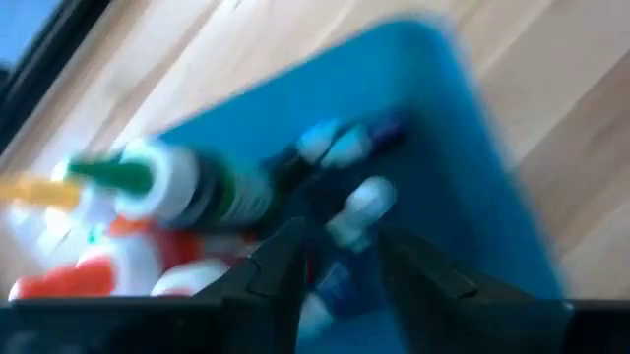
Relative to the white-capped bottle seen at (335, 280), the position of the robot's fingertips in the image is higher.
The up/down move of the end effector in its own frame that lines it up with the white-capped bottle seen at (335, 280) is 60 mm down.
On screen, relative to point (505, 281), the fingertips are higher.
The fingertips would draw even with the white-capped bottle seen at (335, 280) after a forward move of 54 mm.
